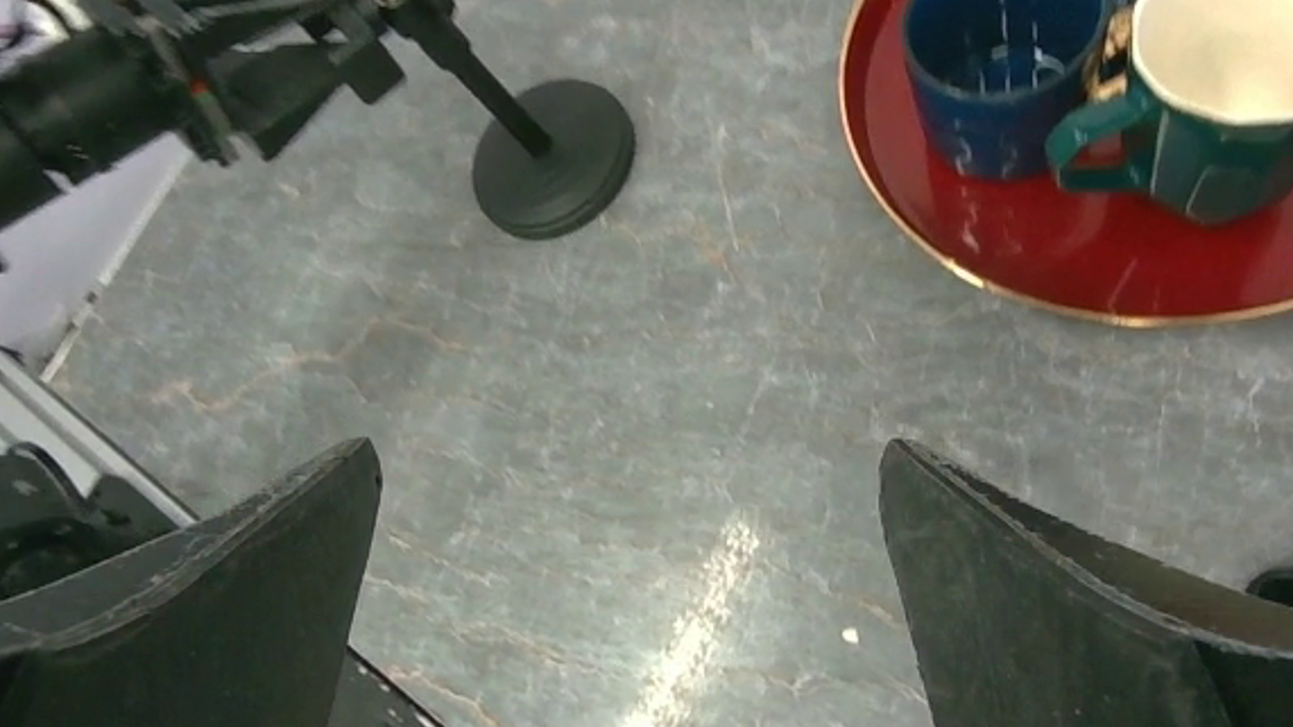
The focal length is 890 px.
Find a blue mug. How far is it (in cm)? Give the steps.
Location: (1008, 16)
Opposite edges: (907, 12), (1084, 88)
Span in the image = √((1084 - 907)² + (88 - 12)²) = 193 px
True span ≈ 8.7 cm
Distance from the camera = focal length × true span / span in the image = 890 × 8.7 / 193 = 40.1 cm
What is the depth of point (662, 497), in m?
0.469
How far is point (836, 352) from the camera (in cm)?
46.1
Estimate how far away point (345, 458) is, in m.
0.135
